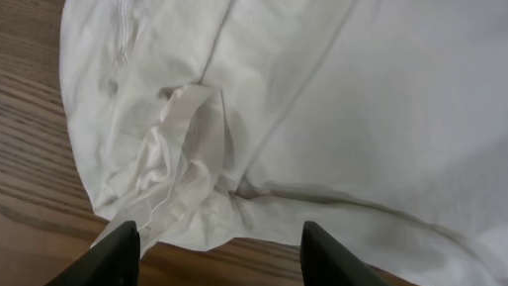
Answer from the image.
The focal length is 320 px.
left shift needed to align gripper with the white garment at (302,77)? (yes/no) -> no
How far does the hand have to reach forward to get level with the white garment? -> 165 mm
